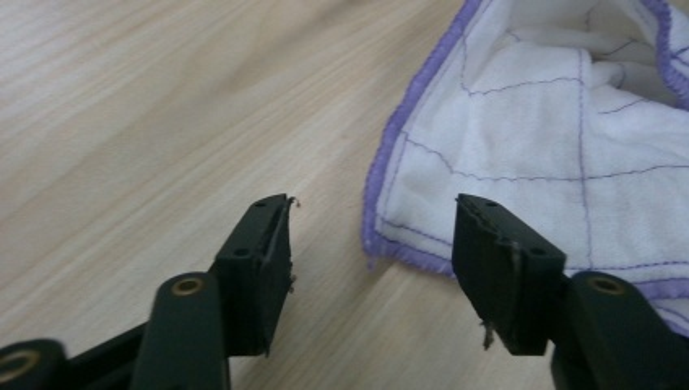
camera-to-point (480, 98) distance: 160 millimeters
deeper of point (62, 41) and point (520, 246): point (62, 41)
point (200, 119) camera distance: 137 millimeters
